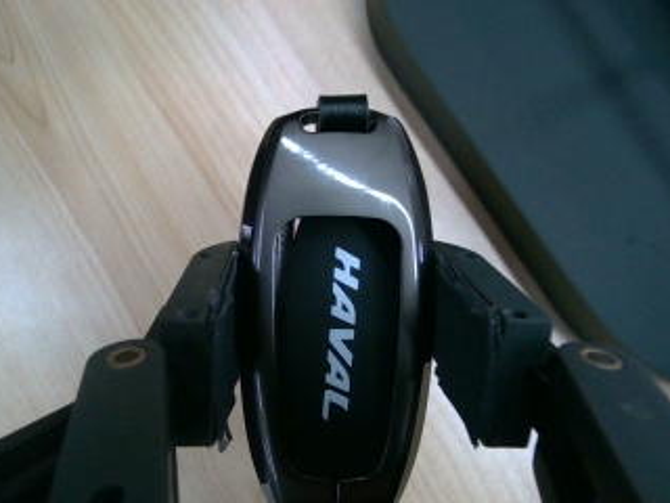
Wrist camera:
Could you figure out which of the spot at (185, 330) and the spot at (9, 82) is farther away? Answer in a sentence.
The farther one is the spot at (9, 82).
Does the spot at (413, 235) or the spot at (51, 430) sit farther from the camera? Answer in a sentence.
It would be the spot at (413, 235).
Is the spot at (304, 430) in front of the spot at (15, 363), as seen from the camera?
Yep.
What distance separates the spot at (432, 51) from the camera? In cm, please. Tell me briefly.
Depth: 23.9 cm.
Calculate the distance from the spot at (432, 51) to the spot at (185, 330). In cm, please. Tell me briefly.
Best guess: 22.0 cm.
